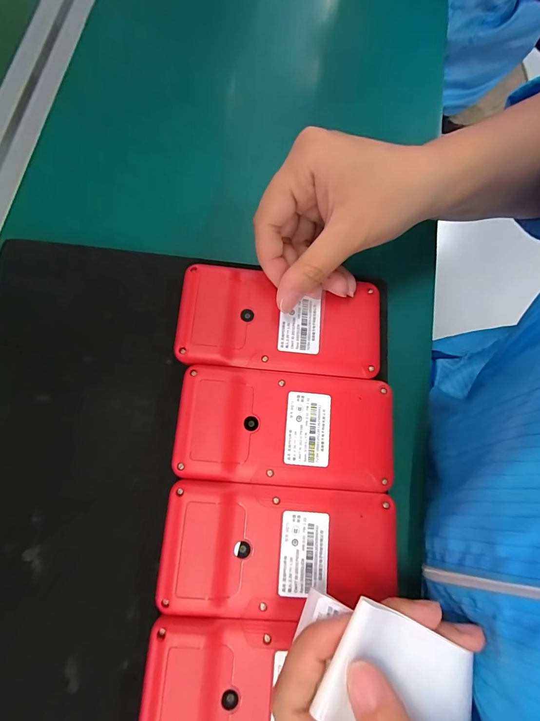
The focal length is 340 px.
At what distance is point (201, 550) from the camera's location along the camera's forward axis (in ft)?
0.557

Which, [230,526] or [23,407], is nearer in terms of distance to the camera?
[230,526]

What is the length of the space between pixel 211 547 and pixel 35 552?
9.5 cm

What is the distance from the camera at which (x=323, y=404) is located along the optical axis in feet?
0.640

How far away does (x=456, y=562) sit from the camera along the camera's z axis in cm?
16.0

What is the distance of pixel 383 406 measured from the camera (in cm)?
19.9

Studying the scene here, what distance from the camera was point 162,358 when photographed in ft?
0.694

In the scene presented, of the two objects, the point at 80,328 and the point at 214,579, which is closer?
the point at 214,579

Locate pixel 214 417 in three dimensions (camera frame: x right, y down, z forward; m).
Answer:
(-0.030, 0.031, 0.187)

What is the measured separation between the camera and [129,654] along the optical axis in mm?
174

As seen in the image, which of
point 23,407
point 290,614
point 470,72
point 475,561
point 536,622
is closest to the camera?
point 536,622

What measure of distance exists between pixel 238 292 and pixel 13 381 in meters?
0.141

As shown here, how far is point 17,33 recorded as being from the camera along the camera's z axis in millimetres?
1134

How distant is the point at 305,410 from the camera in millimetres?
193

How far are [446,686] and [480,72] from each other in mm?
732

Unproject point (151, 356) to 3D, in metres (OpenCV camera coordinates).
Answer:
(-0.073, -0.002, 0.211)

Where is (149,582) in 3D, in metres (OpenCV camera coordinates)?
(-0.064, 0.117, 0.182)

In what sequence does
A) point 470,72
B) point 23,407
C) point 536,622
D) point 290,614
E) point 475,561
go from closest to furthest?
point 536,622 < point 475,561 < point 290,614 < point 23,407 < point 470,72

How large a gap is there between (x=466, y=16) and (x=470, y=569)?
653 mm

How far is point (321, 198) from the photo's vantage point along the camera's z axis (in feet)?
0.576

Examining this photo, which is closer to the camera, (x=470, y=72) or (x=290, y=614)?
(x=290, y=614)

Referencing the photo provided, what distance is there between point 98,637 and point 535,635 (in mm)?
194

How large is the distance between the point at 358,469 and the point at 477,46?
61.8 cm
